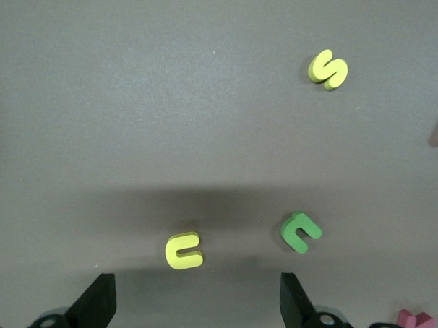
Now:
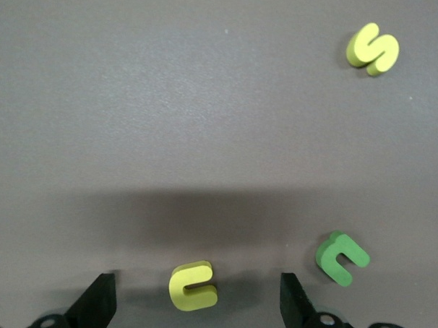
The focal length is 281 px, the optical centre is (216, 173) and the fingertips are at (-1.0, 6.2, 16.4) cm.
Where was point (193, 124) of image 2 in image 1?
[186, 125]
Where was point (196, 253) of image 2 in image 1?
[186, 226]
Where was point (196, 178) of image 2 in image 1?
[187, 167]
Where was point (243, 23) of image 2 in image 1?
[227, 45]
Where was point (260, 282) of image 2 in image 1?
[237, 248]
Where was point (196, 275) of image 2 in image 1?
[186, 242]
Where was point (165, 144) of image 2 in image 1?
[164, 139]
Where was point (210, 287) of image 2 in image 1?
[197, 252]
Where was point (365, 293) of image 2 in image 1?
[318, 260]
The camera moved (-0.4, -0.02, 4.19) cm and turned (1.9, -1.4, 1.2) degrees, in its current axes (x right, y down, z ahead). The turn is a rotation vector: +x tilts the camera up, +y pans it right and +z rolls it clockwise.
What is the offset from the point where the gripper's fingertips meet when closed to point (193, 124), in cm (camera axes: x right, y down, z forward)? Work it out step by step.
Match in image 1: (186, 125)
Lens distortion: small
With the camera's turn undone = (186, 125) rotated by (-1.9, 1.4, -1.2) degrees = (192, 135)
Disparity in y = 135 - 124 = 11 px
Pixels from centre = 135 - 173 = -38 px
Depth = (focal length · move down - pixels from centre · move ahead) / disparity = (281 · (-0.02) - (-38) · 4.19) / 11 = (-5.62 - (-159.22)) / 11 = 153.6 / 11 = 14.0 cm
Right of the camera = (x - centre x) · depth / focal length = (193 - 216) · 14.0 / 281 = -1.1 cm
Down from the camera = (y - centre y) · depth / focal length = (124 - 173) · 14.0 / 281 = -2.4 cm
From the fingertips = (right, down, depth) - fingertips = (-1.1, -2.4, 14.0) - (-1.0, 6.2, 16.4) = (-0.1, -8.6, -2.4) cm
Would the fingertips close on that exact spot? no
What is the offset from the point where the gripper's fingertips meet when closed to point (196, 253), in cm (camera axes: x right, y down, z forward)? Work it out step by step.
Match in image 1: (186, 226)
Lens distortion: small
With the camera's turn undone = (186, 226) rotated by (-1.9, 1.4, -1.2) degrees = (194, 236)
Disparity in y = 236 - 253 = -17 px
Pixels from centre = 236 - 173 = 63 px
Depth = (focal length · move down - pixels from centre · move ahead) / disparity = (281 · (-0.02) - 63 · 4.19) / (-17) = (-5.62 - 263.97) / (-17) = -269.59 / (-17) = 15.9 cm
Right of the camera = (x - centre x) · depth / focal length = (196 - 216) · 15.9 / 281 = -1.1 cm
Down from the camera = (y - centre y) · depth / focal length = (253 - 173) · 15.9 / 281 = 4.5 cm
From the fingertips = (right, down, depth) - fingertips = (-1.1, 4.5, 15.9) - (-1.0, 6.2, 16.4) = (-0.1, -1.7, -0.5) cm
Would the fingertips close on that exact spot? maybe
